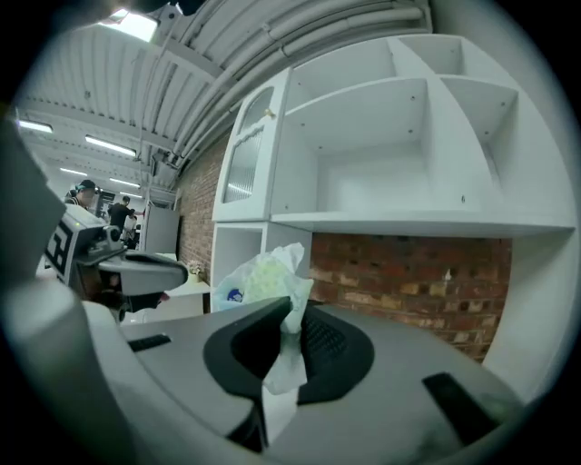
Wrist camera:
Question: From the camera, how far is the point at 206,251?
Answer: 119.5 cm

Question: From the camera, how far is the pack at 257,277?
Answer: 12.1 cm

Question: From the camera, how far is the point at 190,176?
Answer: 202.0 cm

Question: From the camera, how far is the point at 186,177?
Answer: 221.1 cm

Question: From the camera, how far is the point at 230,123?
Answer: 134.5 cm

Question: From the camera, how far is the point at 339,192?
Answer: 46.8 cm

